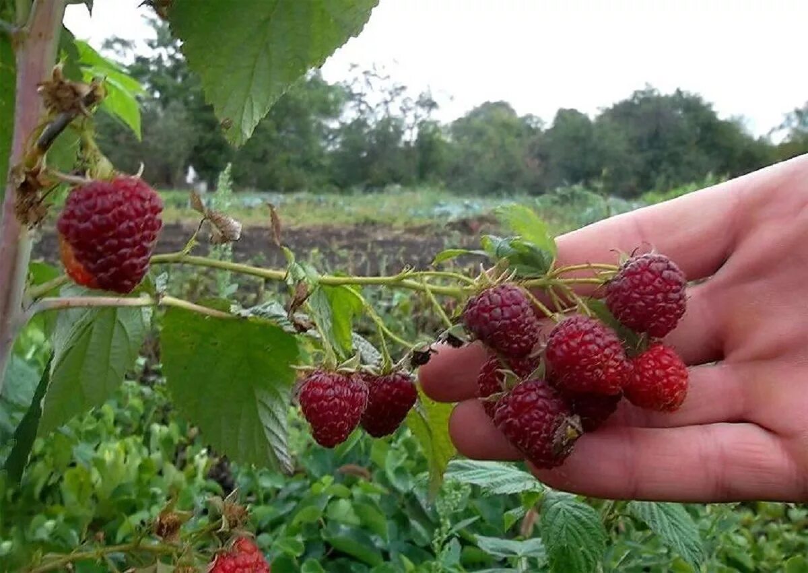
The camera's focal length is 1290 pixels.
The breadth of the raspberry leaf @ column 231, row 382 is about 3.6 cm.
The breadth of the cluster of raspberries @ column 578, row 359 is about 5.5 cm.
A grasp on the raspberry @ column 109, row 233 requires a jaw opening of about 2.3 cm.
The distance separating the raspberry leaf @ column 231, row 382 and the cluster of raspberries @ column 578, row 359 is roughly 9.7 cm.
